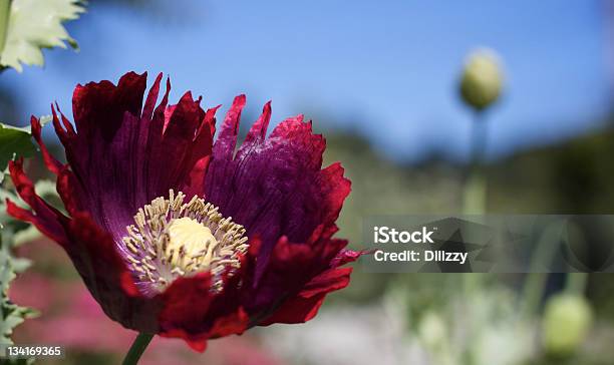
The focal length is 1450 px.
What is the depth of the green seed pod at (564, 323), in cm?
161.8
